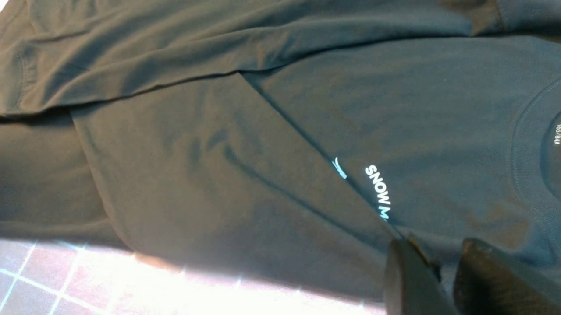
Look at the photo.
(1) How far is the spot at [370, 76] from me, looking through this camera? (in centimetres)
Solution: Maybe 37.0 centimetres.
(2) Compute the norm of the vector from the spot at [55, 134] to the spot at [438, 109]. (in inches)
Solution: That's roughly 14.4 inches.
